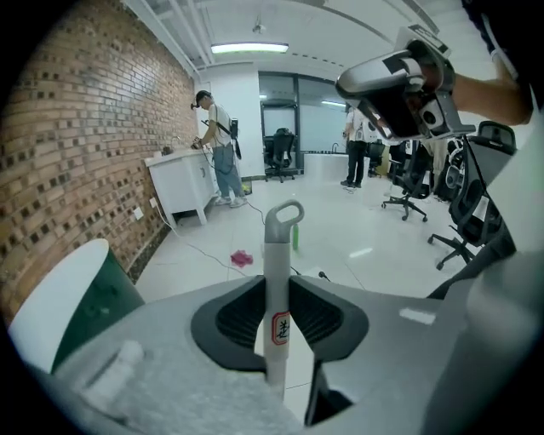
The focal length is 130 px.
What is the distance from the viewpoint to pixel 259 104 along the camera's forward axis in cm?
225.7

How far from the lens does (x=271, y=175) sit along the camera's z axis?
315.3 cm

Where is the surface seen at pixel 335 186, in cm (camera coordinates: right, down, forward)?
(126.7, -62.3, 234.2)

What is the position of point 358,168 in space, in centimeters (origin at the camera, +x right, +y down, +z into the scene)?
(163.3, -92.4, 203.9)

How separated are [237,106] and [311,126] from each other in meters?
1.876

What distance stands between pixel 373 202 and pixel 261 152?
98.11 inches

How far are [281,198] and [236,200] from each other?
0.664 meters

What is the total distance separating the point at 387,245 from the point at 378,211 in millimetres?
698

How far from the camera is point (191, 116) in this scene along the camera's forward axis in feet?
5.969

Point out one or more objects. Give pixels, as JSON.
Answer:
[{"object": "broom", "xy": [277, 249]}]

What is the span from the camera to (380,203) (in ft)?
5.156

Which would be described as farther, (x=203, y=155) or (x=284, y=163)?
(x=284, y=163)

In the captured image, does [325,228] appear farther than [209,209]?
No

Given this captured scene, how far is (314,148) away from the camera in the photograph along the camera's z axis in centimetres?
309.9

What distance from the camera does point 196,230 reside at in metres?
1.306

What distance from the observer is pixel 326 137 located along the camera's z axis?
2982 mm

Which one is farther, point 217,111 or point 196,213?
point 196,213

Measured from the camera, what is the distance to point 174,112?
1.288 m
